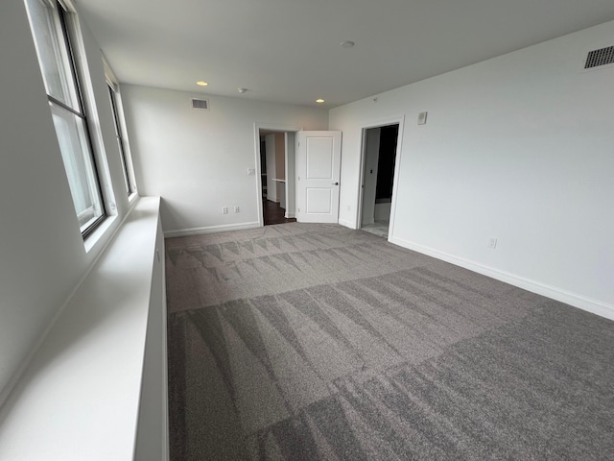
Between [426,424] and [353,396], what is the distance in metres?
0.41

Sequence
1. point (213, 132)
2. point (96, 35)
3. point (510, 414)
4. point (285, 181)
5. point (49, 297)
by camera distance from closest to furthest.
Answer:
point (49, 297), point (510, 414), point (96, 35), point (213, 132), point (285, 181)

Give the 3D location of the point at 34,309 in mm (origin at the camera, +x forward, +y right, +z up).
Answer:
(936, -1016, -295)

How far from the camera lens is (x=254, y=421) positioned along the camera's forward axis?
1.38 meters

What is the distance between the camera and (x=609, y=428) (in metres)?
1.38

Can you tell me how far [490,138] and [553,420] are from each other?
109 inches

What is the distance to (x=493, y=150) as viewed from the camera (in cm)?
296

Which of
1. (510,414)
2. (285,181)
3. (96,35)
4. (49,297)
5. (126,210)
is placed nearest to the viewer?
(49,297)

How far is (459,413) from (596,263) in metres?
2.20

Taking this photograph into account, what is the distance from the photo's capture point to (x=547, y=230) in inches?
104

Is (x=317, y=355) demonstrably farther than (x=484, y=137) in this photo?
No

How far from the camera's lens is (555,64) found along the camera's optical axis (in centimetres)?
242

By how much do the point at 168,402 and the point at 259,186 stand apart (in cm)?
414

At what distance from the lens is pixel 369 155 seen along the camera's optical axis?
5336 mm

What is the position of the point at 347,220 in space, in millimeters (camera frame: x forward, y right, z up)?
(5523, 896, 221)

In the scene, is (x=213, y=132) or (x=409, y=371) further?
(x=213, y=132)

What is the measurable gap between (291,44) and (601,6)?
2455 mm

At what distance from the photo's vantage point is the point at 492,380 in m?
1.66

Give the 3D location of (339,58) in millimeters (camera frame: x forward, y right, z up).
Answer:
(2830, 362, 1939)

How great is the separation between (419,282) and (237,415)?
2.36 m

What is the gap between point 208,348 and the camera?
6.25 ft

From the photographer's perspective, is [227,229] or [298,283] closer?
[298,283]

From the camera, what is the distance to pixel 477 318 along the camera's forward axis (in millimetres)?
2318
